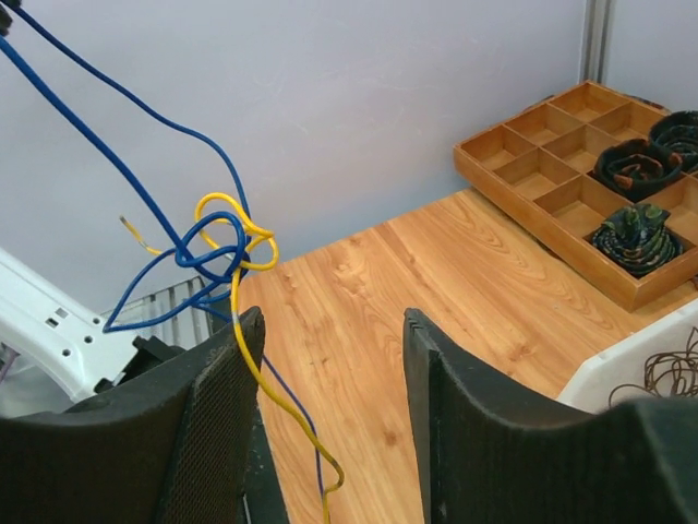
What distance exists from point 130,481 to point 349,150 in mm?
686

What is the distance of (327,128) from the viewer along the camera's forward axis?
68.5 cm

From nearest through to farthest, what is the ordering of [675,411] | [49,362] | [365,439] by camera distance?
1. [675,411]
2. [49,362]
3. [365,439]

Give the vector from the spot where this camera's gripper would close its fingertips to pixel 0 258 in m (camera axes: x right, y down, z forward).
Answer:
(-0.271, -0.022, 0.221)

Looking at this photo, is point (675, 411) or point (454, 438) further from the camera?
point (454, 438)

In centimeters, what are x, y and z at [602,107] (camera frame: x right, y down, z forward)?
(40.1, -24.4, 73.0)

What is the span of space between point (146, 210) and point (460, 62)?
509 millimetres

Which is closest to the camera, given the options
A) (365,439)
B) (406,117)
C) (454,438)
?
(454,438)

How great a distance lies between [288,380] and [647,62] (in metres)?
0.698

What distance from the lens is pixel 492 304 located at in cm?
56.9

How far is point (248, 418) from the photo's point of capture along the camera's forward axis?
12.2 cm

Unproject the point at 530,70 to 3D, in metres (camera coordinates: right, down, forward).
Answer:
(0.294, -0.309, 0.749)

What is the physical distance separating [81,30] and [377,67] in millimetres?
370

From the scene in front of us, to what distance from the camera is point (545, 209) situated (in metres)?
0.621

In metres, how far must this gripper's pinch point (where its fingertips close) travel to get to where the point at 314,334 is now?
0.453

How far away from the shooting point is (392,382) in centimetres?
51.3

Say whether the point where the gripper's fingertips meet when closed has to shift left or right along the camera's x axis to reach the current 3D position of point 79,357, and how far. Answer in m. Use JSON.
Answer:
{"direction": "left", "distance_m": 0.211}

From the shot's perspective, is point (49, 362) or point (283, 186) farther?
point (283, 186)

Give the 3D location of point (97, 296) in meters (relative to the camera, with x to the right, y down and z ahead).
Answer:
(-0.377, 0.051, 0.704)

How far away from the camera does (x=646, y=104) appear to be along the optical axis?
707 millimetres

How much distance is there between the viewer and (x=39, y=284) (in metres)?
0.381

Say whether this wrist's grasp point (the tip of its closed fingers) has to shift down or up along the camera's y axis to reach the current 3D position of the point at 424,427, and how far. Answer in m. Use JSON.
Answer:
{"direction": "down", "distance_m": 0.017}

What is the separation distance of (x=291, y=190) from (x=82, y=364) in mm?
413

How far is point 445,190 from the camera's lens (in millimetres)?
816

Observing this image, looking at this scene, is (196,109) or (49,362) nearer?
(49,362)

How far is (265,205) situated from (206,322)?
19.4cm

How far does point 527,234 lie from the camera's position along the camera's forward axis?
25.78 inches
